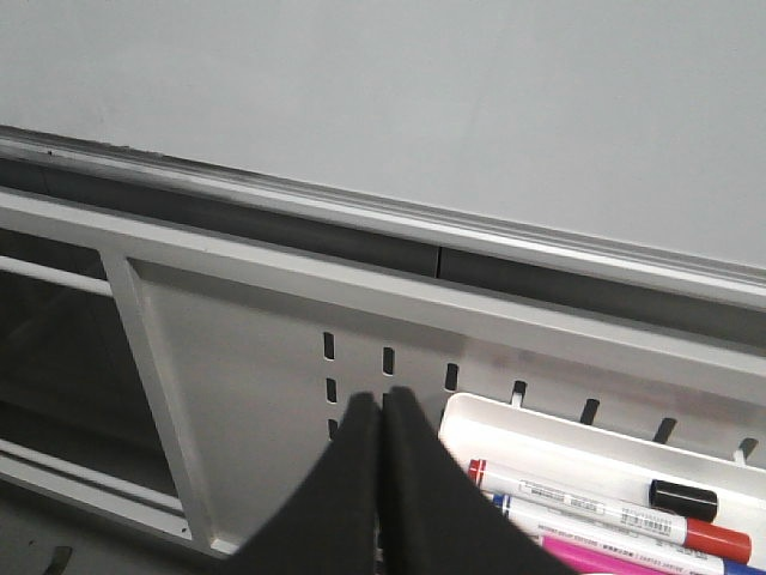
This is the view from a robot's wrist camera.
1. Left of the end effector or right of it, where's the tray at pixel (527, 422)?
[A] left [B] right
B
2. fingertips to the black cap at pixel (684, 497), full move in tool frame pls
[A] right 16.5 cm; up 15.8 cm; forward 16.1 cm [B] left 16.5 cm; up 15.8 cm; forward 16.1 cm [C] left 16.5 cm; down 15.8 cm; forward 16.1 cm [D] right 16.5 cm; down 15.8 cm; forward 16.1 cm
D
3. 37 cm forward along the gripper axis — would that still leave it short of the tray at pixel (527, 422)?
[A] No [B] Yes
A
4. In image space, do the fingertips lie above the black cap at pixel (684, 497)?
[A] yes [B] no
A
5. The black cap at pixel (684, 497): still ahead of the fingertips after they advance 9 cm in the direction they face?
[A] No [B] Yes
B
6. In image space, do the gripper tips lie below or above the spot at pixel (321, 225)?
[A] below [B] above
A
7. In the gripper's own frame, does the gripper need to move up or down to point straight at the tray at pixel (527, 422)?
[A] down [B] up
A
